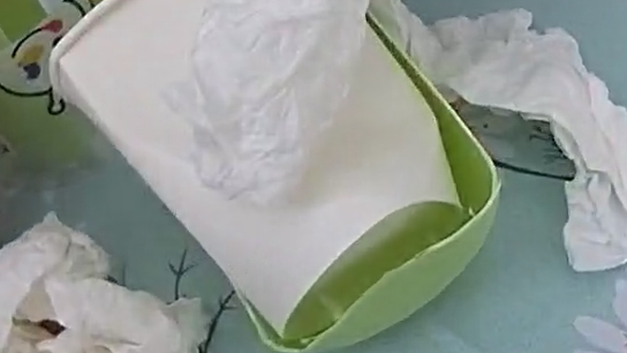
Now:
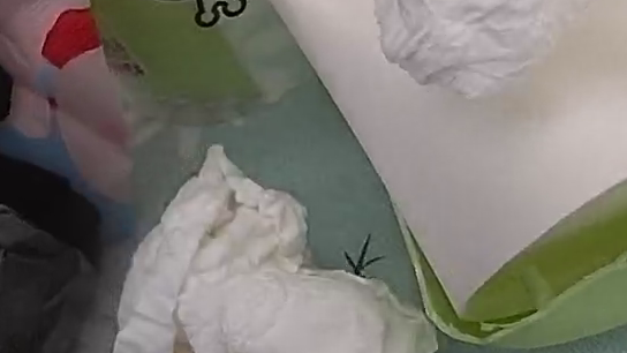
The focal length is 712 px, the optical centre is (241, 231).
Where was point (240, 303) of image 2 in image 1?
[99, 297]
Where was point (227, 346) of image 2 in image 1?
[93, 325]
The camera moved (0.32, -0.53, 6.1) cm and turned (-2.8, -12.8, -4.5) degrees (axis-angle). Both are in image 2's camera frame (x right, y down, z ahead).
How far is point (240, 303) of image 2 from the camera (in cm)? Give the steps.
In image 1: (99, 297)
Lens distortion: small
Corrected for the turn = (99, 297) rotated by (2.8, 12.8, 4.5) degrees = (257, 256)
Parallax in y = 256 - 303 = -47 px
Pixels from centre = 256 - 231 = 25 px
Depth = (focal length * move down - pixels from centre * move ahead) / parallax = (712 * (-0.53) - 25 * 6.1) / (-47) = (-377.36 - 152.5) / (-47) = -529.86 / (-47) = 11.3 cm
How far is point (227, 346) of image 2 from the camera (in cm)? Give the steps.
In image 1: (93, 325)
Lens distortion: small
Corrected for the turn = (93, 325) rotated by (2.8, 12.8, 4.5) degrees = (249, 283)
Parallax in y = 283 - 346 = -63 px
Pixels from centre = 283 - 231 = 52 px
Depth = (focal length * move down - pixels from centre * move ahead) / parallax = (712 * (-0.53) - 52 * 6.1) / (-63) = (-377.36 - 317.2) / (-63) = -694.56 / (-63) = 11.0 cm
